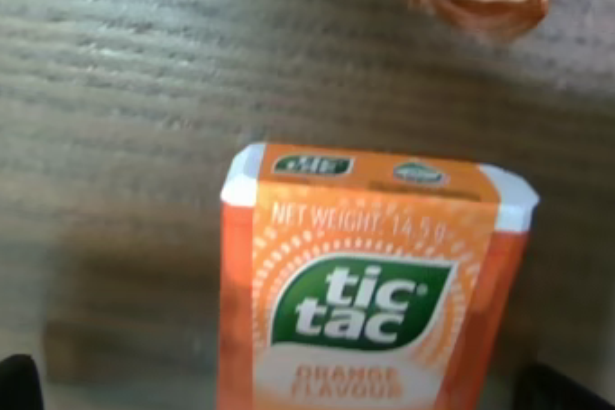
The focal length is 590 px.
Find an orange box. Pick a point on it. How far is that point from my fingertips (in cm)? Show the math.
Where the fingertips would meet: at (266, 399), depth ≈ 9.6 cm
Orange box: at (376, 237), depth ≈ 7.2 cm
Forward = object depth - fingertip depth = 7.2 - 9.6 = -2.4 cm
Right of the fingertips ≈ 1.3 cm
Down from the fingertips ≈ -2.9 cm
Total distance = √(forward² + right² + down²) = √((-2.4)² + 1.3² + (-2.9)²) = 4.0 cm
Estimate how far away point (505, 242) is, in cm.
7.2
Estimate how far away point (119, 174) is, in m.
0.084
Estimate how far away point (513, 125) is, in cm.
7.9
